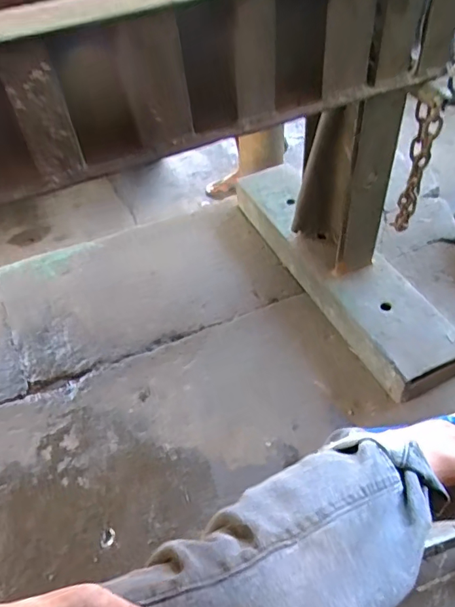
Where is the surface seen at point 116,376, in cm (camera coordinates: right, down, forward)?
(-18.1, 12.0, 80.5)

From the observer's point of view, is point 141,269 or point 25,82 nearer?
point 25,82

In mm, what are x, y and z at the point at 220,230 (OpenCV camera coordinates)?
(-15, -155, 1048)

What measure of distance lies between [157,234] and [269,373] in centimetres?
41.0

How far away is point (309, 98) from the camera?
1.669 ft

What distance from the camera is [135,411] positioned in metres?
0.76

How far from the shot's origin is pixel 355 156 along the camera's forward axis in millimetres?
686

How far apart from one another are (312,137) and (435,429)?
0.44 metres

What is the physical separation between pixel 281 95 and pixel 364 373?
0.45 m

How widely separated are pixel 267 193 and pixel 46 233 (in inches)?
73.65

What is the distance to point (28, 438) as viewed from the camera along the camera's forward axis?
2.423ft

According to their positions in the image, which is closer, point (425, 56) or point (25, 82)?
point (25, 82)

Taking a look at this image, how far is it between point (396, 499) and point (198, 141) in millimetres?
378

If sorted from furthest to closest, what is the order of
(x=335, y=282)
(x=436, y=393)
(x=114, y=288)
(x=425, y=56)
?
1. (x=114, y=288)
2. (x=335, y=282)
3. (x=436, y=393)
4. (x=425, y=56)

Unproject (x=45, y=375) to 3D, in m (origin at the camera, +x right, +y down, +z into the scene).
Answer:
(-0.302, 0.121, 0.821)

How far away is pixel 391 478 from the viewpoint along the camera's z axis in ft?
1.45

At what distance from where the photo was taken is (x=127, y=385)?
31.21 inches

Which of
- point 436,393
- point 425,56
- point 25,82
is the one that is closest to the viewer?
point 25,82

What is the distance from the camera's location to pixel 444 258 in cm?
95.1

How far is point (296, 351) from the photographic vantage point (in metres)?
0.81

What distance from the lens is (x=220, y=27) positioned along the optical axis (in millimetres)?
414

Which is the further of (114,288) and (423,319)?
(114,288)

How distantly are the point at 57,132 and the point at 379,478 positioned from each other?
1.285 ft
